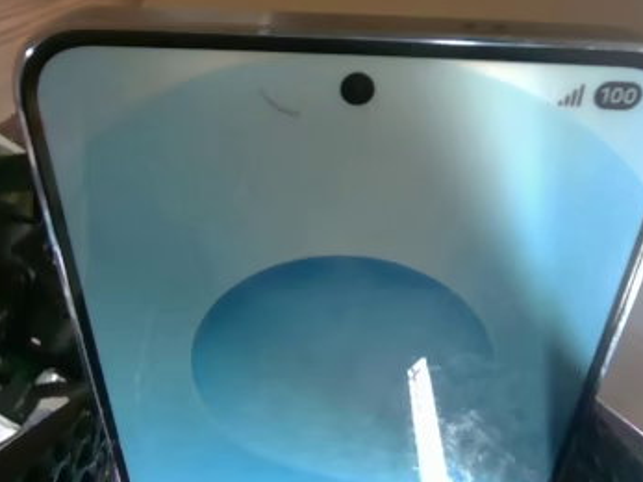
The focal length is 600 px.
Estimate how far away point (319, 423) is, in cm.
8.7
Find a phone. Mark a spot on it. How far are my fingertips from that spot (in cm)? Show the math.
Where the fingertips would meet: at (332, 422), depth ≈ 9.5 cm
Phone: at (356, 195), depth ≈ 6.8 cm
Ahead = object depth − fingertip depth = 6.8 − 9.5 = -2.7 cm
Right of the fingertips ≈ 0.3 cm
Down from the fingertips ≈ -3.5 cm
Straight-line distance = √(ahead² + right² + down²) = √((-2.7)² + 0.3² + (-3.5)²) = 4.4 cm
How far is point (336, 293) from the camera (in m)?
0.075
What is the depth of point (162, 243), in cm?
7.2
